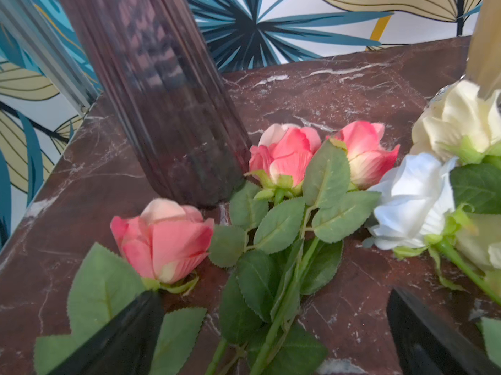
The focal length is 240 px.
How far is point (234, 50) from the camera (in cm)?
40.3
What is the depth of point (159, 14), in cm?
13.0
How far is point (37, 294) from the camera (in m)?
0.202
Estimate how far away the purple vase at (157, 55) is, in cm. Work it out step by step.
Real span ≈ 6.8 cm
Edges: (103, 87), (199, 31)
Apparent span = √((199 − 103)² + (87 − 31)²) = 111 px
Depth = focal length × real span ÷ apparent span = 240 × 6.8 ÷ 111 = 14.7 cm
